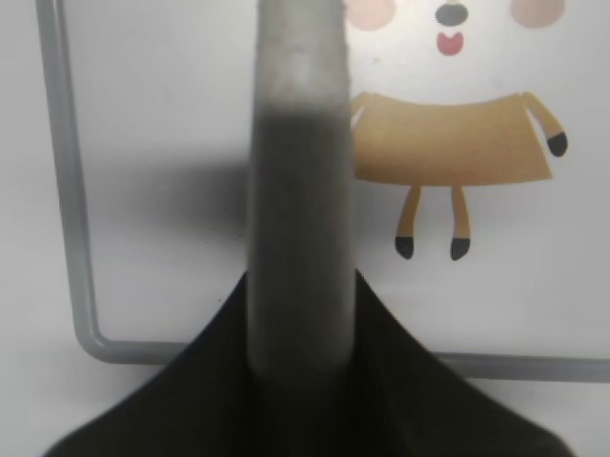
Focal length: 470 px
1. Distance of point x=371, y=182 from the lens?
around 14.1 cm
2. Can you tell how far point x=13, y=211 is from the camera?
around 15.7 cm
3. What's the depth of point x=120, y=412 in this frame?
around 6.3 cm
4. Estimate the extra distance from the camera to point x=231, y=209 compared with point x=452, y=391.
around 8.0 cm
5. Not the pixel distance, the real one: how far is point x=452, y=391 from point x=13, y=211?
around 15.0 cm
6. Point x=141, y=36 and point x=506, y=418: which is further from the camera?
point x=141, y=36
